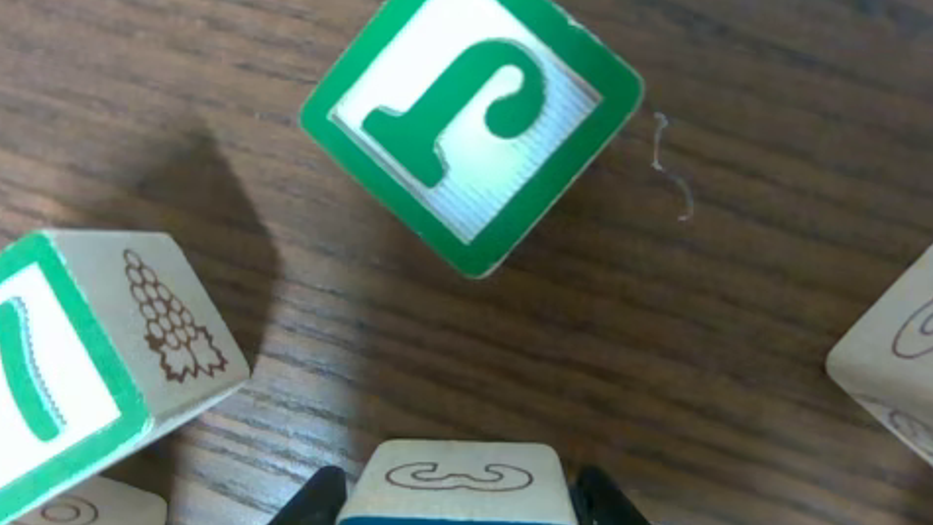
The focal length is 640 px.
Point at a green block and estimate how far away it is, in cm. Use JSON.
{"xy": [474, 99], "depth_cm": 7.3}
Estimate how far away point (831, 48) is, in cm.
9.6
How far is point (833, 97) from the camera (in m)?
0.097
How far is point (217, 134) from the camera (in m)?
0.108
